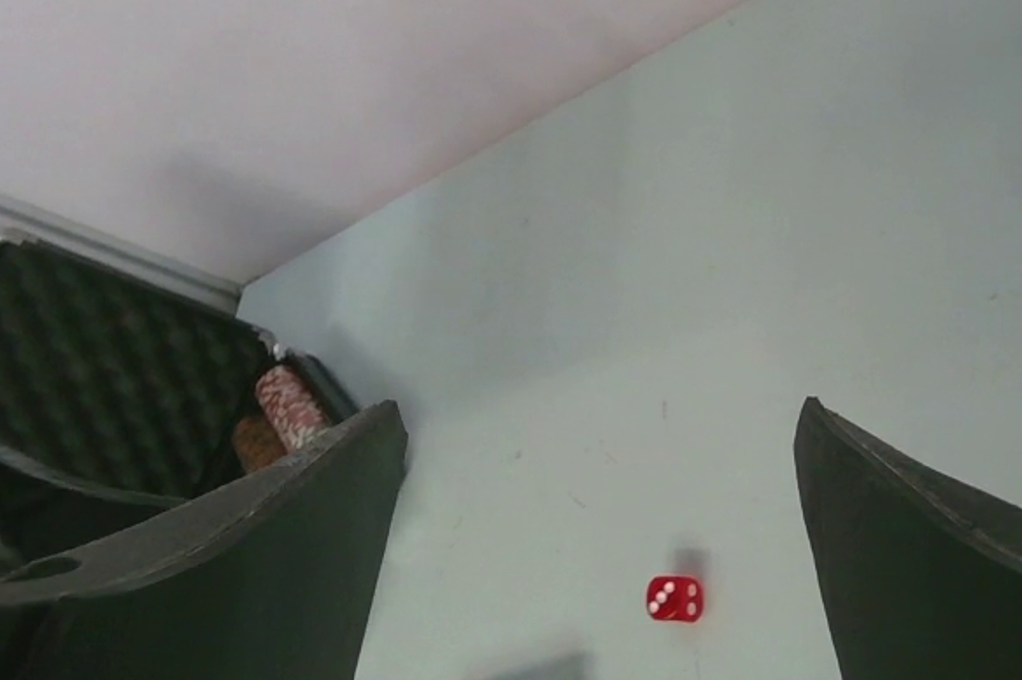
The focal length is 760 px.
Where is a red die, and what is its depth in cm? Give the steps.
Location: (672, 598)
Edges: (647, 598), (703, 598)
Apparent size = 703 - 647 = 56 px
Physical size ≈ 2.3 cm
Depth = focal length · physical size / apparent size = 760 · 2.3 / 56 = 31.2 cm
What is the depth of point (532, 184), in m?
0.52
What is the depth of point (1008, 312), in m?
0.27
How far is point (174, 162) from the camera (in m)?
0.66
